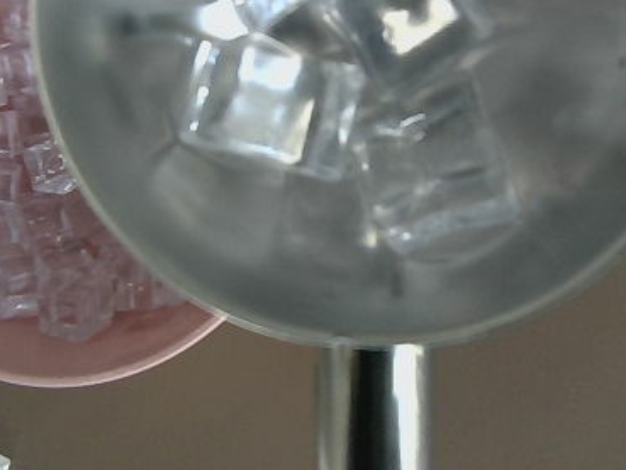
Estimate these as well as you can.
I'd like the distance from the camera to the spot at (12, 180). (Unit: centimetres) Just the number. 33.4
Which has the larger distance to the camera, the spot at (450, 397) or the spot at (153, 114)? spot at (450, 397)
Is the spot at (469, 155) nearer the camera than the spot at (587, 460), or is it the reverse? spot at (469, 155)
